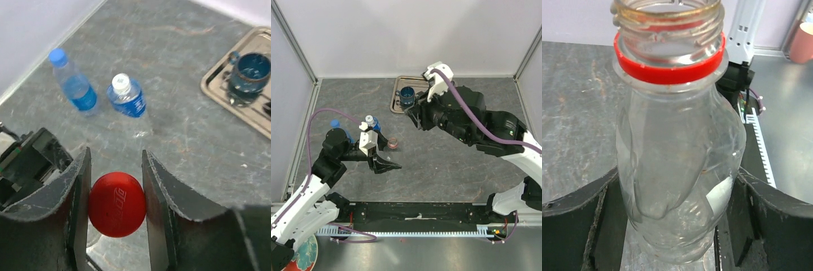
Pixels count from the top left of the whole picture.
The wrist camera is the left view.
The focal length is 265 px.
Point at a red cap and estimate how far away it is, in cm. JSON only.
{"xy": [117, 204], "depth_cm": 12.1}
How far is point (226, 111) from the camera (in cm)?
62.0
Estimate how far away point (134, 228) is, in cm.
12.2
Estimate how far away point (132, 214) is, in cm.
12.2
